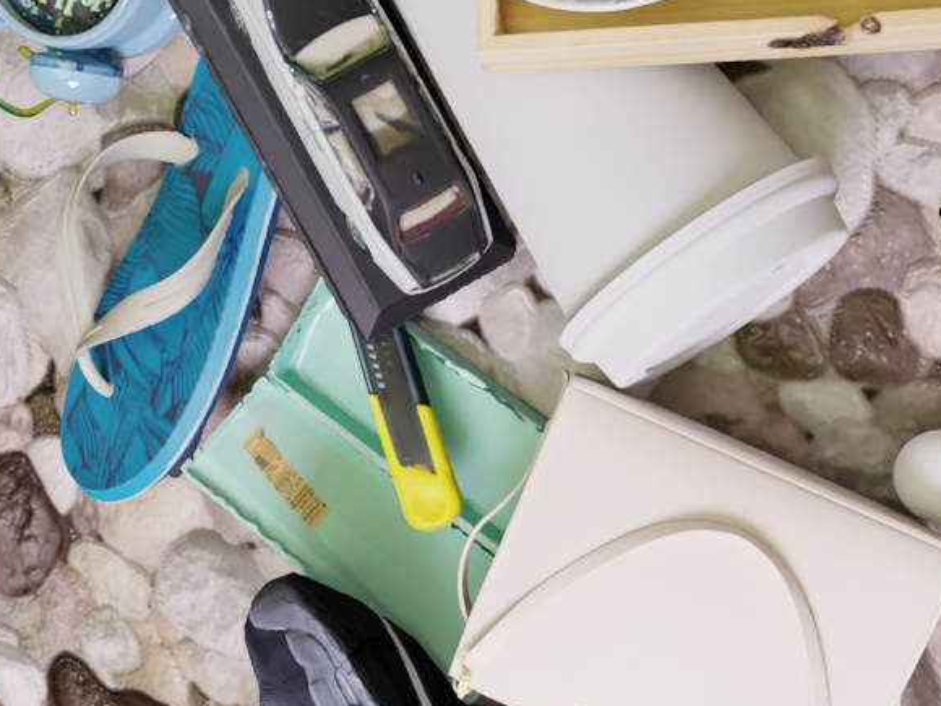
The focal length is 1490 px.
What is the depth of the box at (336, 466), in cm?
73.2
